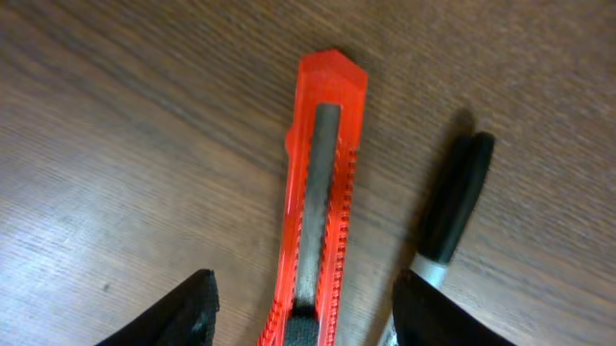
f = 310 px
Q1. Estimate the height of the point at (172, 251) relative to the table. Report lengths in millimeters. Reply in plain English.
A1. Its height is 0 mm.

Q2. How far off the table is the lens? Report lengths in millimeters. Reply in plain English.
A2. It's 122 mm up.

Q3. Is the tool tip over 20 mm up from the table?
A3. Yes

